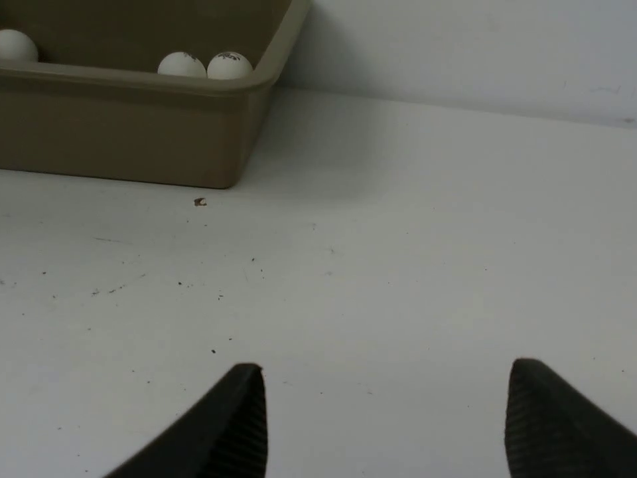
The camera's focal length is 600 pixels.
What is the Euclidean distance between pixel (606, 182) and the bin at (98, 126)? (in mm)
382 millimetres
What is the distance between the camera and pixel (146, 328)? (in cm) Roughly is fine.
33 centimetres
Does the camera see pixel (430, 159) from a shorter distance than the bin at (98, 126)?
no
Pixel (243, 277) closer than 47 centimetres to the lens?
yes
